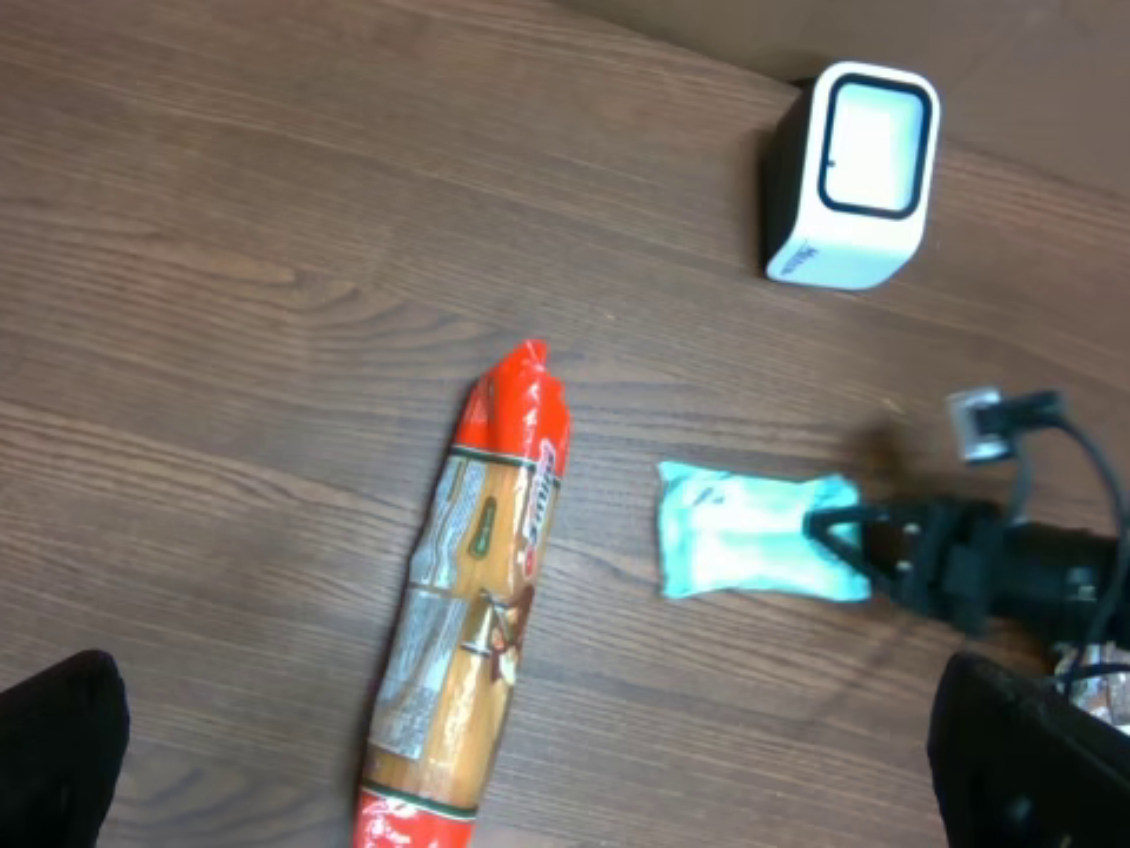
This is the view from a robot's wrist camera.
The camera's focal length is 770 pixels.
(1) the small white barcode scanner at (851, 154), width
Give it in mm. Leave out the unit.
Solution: 105
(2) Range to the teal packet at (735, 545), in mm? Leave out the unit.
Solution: 467
